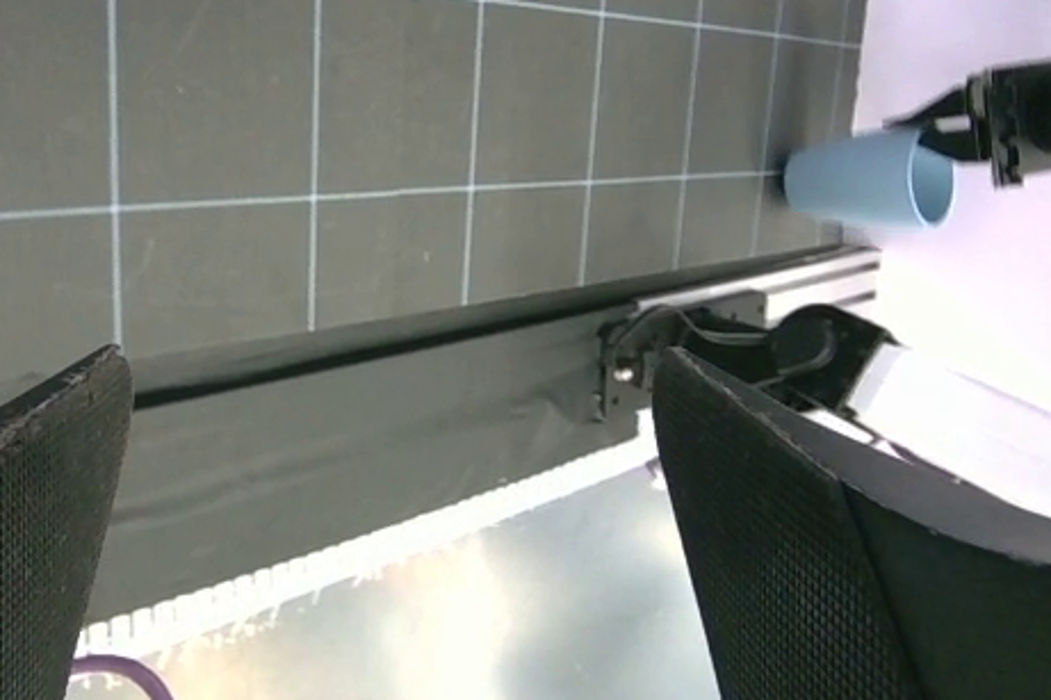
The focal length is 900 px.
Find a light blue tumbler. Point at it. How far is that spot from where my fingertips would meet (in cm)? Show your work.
Where the fingertips would meet: at (390, 363), depth ≈ 14.9 cm
Light blue tumbler: at (881, 178), depth ≈ 66.0 cm
Ahead = object depth - fingertip depth = 66.0 - 14.9 = 51.1 cm
Right of the fingertips ≈ 35.3 cm
Down from the fingertips ≈ -7.4 cm
Straight-line distance = √(ahead² + right² + down²) = √(51.1² + 35.3² + (-7.4)²) = 62.5 cm
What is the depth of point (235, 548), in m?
0.47
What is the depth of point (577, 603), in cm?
66.0
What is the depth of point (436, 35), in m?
0.49
